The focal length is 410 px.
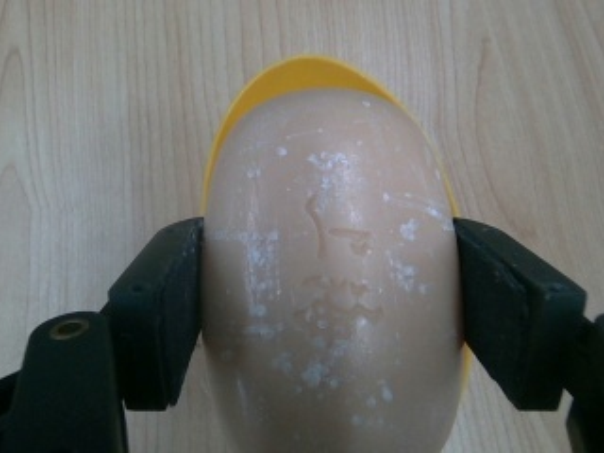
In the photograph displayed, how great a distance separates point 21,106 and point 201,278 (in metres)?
0.162

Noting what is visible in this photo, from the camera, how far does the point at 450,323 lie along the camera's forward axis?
75mm

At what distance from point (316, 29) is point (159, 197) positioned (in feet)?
0.355

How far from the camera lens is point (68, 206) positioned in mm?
174

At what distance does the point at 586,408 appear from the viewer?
0.206ft

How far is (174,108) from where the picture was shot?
0.606 feet

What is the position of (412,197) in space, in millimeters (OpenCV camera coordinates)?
(20, -5, 76)

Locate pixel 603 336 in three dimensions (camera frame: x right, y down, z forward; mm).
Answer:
(45, 17, 62)

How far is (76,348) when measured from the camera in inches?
2.38

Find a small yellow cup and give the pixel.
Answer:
[310, 78]

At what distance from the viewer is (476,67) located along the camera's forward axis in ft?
0.636

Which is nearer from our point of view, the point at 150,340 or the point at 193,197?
the point at 150,340

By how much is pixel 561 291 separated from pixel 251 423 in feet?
0.180

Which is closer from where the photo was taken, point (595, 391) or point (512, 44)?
point (595, 391)

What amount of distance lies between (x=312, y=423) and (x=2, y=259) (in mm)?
165

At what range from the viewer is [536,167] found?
7.28 inches

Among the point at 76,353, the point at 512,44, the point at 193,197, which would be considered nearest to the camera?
the point at 76,353

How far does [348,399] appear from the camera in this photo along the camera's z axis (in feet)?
0.214
